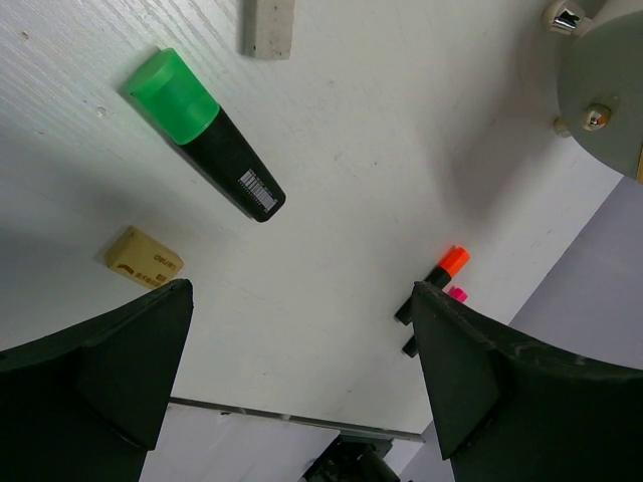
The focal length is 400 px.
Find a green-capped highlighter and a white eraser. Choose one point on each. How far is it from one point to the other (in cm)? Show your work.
Green-capped highlighter: at (200, 147), depth ≈ 18.5 cm
White eraser: at (268, 26), depth ≈ 18.0 cm
Gap across the image ≈ 6.3 cm
Depth gap = 18.5 - 18.0 = 0.5 cm
Straight-line distance = sqrt(gap across the image^2 + depth gap^2) = sqrt(6.3^2 + 0.5^2) = 6.3 cm
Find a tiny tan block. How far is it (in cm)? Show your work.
Location: (142, 258)
Edge pixels: (131, 279), (156, 240)
Apparent size = sqrt((156 - 131)^2 + (279 - 240)^2) = 46 px
True size ≈ 2.3 cm
Distance = focal length * true size / apparent size = 400 * 2.3 / 46 = 20.0 cm
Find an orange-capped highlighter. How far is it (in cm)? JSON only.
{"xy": [442, 271], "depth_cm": 42.8}
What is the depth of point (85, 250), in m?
0.190
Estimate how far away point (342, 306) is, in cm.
35.7
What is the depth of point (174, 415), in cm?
28.5
